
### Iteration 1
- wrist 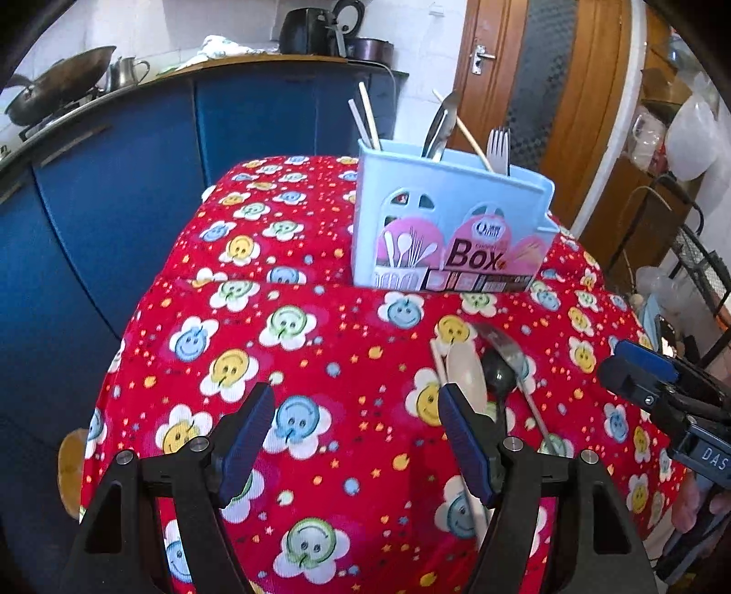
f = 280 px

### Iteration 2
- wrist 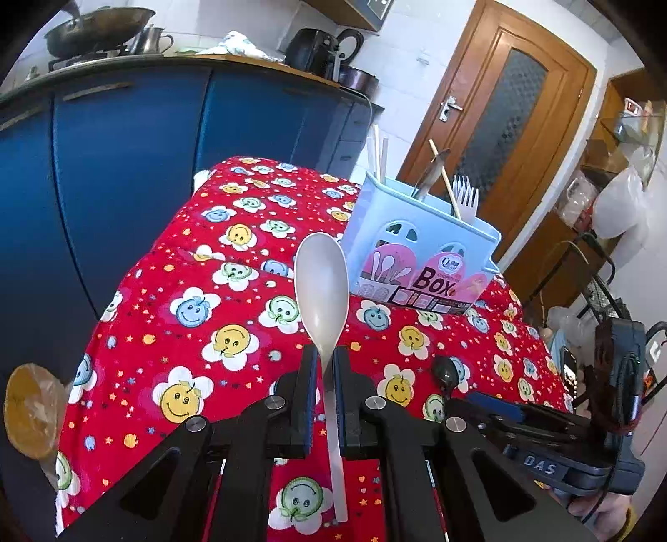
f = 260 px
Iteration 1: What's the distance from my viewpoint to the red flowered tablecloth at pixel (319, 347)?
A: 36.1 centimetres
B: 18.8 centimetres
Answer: B
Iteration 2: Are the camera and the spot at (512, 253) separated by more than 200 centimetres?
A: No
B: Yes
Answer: A
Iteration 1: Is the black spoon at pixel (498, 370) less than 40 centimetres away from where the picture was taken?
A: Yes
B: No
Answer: A
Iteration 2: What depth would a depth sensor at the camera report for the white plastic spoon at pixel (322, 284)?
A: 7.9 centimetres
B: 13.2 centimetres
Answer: B
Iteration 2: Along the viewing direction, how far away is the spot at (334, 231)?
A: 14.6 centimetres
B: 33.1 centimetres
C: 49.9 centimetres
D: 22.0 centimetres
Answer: B
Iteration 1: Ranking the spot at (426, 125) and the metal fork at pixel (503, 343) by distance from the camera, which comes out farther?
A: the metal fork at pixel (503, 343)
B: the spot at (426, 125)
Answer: B
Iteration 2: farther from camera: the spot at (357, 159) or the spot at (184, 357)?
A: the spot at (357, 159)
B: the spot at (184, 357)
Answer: A
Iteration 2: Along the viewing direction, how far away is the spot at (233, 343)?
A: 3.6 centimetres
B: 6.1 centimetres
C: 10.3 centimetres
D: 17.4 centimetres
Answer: D
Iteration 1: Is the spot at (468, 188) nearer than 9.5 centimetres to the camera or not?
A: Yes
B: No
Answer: B
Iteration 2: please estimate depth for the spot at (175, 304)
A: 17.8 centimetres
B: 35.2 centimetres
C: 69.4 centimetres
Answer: A
